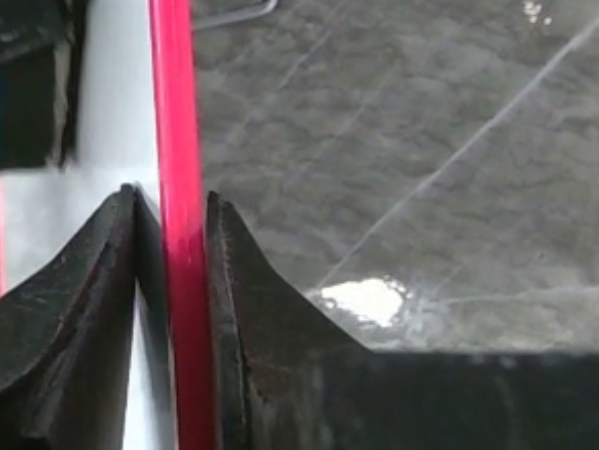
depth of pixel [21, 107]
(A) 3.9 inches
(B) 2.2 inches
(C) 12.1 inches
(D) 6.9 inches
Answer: (D) 6.9 inches
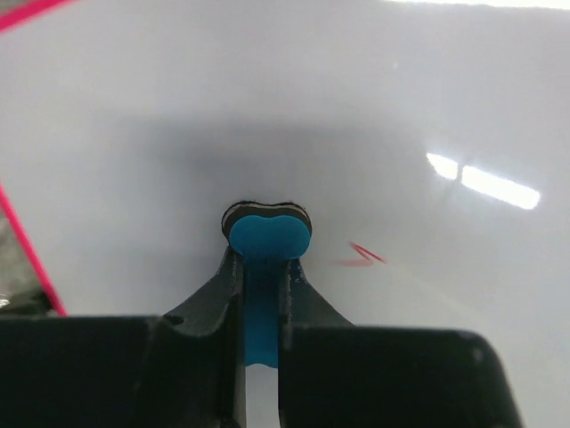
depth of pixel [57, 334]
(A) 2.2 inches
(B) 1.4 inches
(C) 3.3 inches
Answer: (B) 1.4 inches
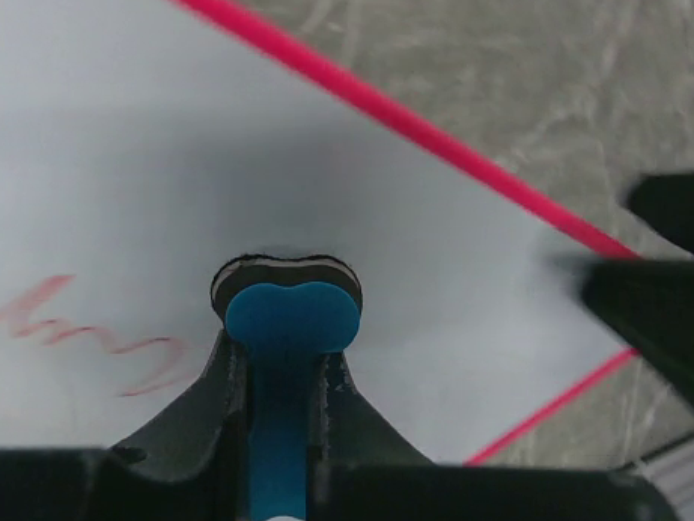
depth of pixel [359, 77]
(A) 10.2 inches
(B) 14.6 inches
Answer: (B) 14.6 inches
